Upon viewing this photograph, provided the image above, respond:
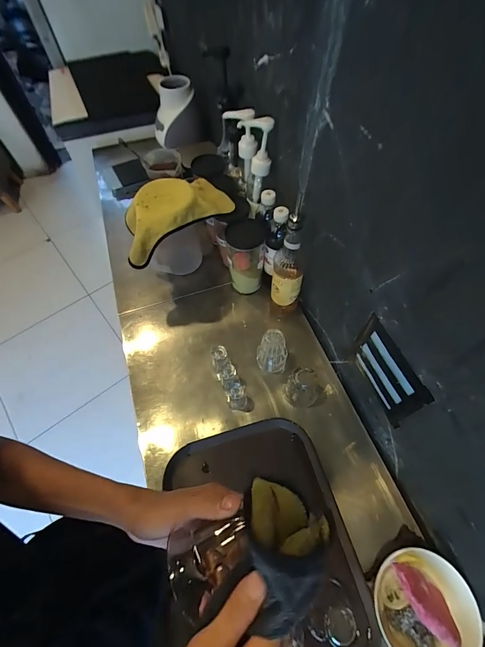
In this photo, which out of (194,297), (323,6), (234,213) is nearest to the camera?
(323,6)

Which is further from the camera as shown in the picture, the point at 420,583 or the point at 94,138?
the point at 94,138

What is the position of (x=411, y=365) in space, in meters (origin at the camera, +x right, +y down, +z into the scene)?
(0.244, 0.061, 0.433)

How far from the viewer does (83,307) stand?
1771 millimetres

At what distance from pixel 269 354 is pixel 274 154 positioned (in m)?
0.43

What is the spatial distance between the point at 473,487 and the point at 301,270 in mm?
492

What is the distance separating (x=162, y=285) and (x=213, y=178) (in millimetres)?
343

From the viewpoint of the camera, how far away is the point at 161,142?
1179mm

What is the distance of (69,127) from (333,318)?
3.784 ft

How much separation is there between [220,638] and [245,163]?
0.80m

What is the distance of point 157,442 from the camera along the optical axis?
0.64m

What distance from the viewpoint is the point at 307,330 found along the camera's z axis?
772 millimetres

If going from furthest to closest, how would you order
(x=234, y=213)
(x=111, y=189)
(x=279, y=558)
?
(x=111, y=189)
(x=234, y=213)
(x=279, y=558)

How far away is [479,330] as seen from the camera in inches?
12.33

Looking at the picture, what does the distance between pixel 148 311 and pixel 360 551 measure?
2.312ft

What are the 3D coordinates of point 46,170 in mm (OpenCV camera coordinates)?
(-1401, -1090, 2207)

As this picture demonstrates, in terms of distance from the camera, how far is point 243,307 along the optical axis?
833 mm

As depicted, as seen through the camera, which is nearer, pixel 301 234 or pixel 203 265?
pixel 301 234

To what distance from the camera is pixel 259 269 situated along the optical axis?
76.5 cm

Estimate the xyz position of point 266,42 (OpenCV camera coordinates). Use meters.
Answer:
(0.044, -0.513, 0.560)

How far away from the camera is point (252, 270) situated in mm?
763

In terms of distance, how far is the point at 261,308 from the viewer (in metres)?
0.83

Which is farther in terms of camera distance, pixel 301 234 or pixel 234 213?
pixel 234 213
